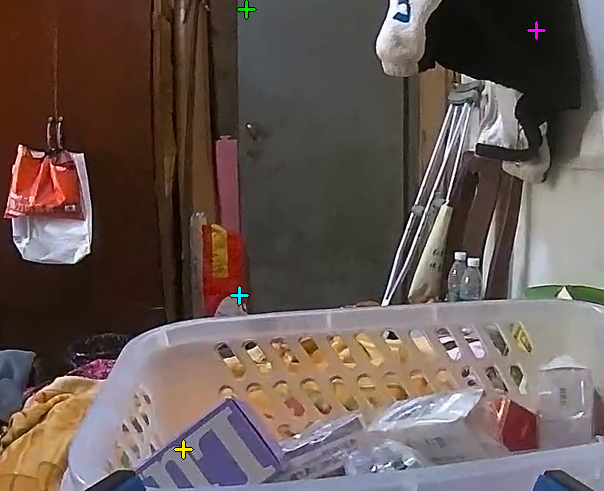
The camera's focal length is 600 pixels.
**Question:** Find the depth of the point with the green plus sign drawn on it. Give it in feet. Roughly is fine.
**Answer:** 8

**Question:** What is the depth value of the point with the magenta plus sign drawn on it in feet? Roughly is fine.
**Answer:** 4

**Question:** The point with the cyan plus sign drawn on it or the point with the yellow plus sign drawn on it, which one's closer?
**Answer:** point with the yellow plus sign drawn on it

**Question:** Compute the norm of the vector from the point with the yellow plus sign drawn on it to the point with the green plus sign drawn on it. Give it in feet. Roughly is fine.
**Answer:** 8

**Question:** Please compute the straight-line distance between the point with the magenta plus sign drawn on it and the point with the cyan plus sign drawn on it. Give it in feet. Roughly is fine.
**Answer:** 6

